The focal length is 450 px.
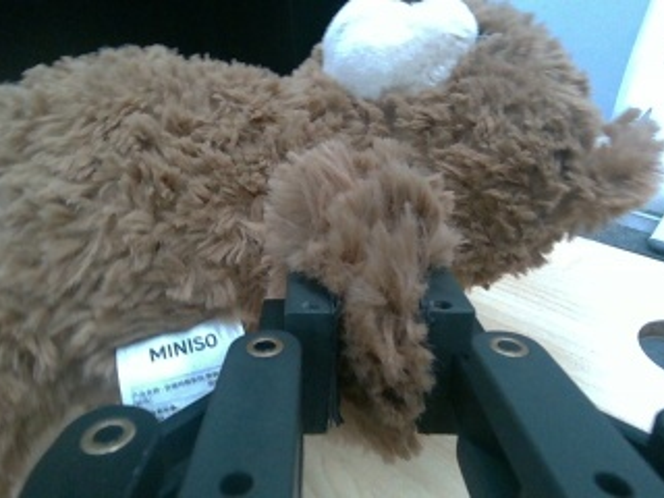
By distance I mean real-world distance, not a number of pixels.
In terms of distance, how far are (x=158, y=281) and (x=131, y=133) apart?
55mm

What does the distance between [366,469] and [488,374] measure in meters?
0.18

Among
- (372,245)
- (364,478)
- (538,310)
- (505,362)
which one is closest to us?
(505,362)

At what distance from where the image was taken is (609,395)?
0.25 meters

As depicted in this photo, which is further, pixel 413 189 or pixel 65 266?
pixel 65 266

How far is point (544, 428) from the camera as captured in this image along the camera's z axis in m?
0.06

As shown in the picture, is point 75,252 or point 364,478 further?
point 364,478

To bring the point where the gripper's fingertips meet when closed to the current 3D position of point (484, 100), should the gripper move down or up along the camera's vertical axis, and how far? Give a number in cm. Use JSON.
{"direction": "up", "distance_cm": 5.9}

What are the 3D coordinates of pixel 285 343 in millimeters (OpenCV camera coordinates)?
(-8, 15, 73)

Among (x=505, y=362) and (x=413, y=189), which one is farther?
(x=413, y=189)

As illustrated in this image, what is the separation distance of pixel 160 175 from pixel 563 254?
305 millimetres

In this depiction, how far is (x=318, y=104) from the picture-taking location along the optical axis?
0.562 ft

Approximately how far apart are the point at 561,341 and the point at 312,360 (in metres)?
0.25

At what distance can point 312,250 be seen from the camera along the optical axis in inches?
3.65

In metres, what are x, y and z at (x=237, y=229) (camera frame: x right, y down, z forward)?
(-0.034, -0.007, 0.163)

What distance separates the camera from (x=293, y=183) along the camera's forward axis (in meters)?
0.10

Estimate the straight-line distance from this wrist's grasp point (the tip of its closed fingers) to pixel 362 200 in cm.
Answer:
2.4

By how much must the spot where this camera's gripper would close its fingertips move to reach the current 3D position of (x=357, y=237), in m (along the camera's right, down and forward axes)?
(-0.001, -0.009, -0.021)

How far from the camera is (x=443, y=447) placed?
0.23 m

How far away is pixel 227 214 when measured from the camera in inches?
6.48

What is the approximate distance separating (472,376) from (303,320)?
0.03m

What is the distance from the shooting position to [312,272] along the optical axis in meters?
0.09

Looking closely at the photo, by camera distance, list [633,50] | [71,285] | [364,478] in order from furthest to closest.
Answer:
[633,50]
[364,478]
[71,285]

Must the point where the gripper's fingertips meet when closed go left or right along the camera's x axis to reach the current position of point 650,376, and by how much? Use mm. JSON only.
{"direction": "right", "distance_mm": 173}

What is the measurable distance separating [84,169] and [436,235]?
0.13 m

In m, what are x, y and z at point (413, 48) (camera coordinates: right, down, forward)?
(0.030, -0.075, 0.168)

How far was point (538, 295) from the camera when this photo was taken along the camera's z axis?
312mm
